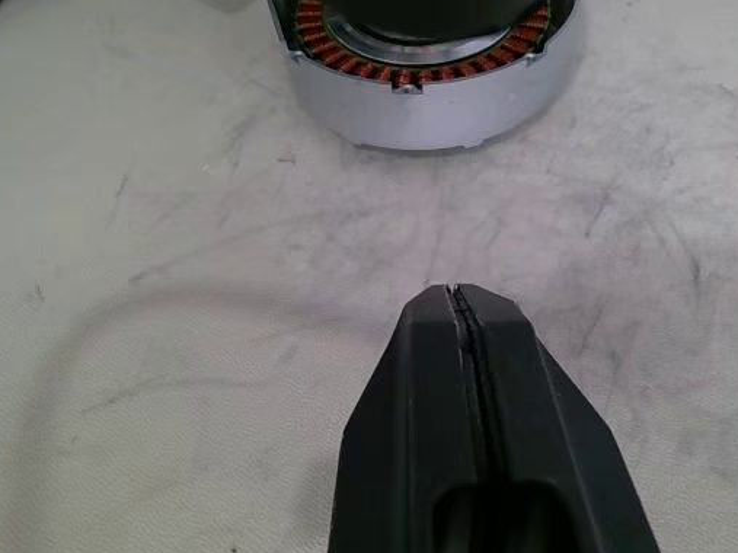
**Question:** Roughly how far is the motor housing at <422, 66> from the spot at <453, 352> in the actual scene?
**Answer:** 10.6 cm

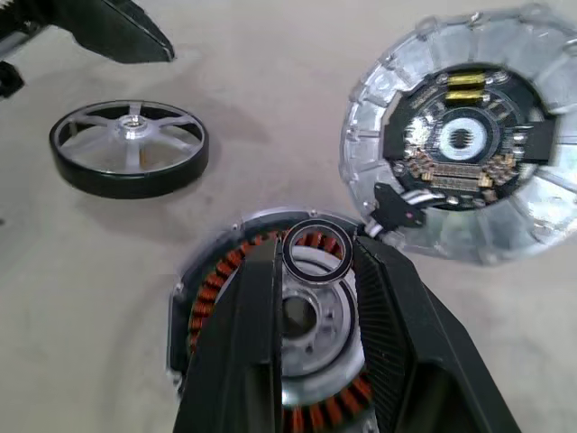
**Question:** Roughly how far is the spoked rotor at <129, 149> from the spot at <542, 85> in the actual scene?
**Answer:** 18.1 cm

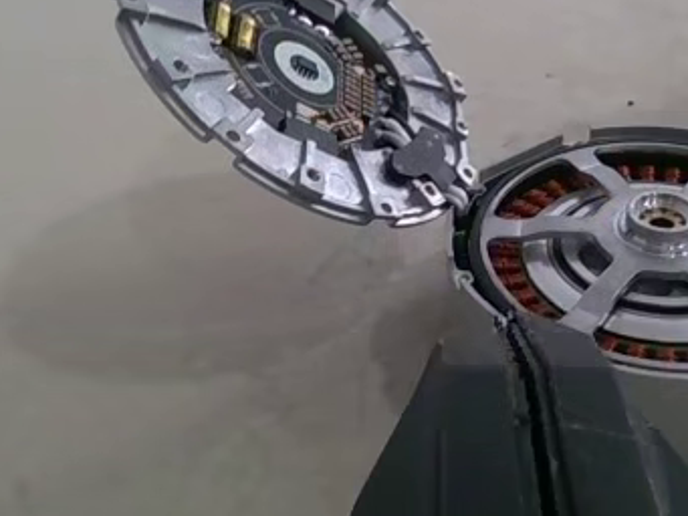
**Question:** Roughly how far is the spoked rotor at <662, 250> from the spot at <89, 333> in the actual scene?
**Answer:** 14.4 cm

